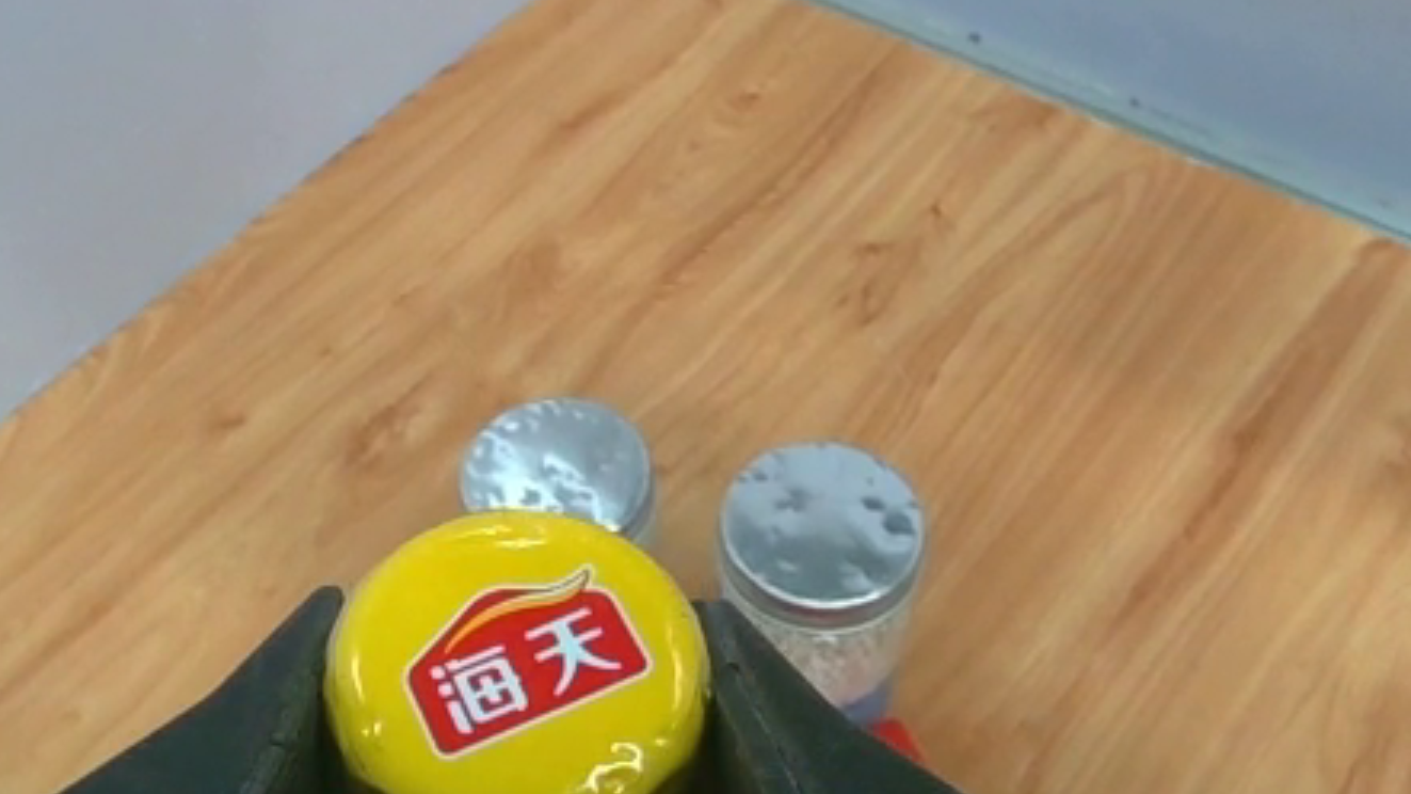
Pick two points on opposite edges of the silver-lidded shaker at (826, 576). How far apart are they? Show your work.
Actual size ≈ 5.5 cm
Edges: (717, 550), (913, 597)
Size in pixels = √((913 - 717)² + (597 - 550)²) = 202 px
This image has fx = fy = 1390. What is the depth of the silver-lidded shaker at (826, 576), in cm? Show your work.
Depth = focal length · actual size / size in pixels = 1390 · 5.5 / 202 = 37.8 cm
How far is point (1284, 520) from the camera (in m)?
0.546
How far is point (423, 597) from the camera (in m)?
0.118
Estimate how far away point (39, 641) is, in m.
0.563
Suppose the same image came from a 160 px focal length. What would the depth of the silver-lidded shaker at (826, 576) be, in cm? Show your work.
Depth = focal length · actual size / size in pixels = 160 · 5.5 / 202 = 4.4 cm
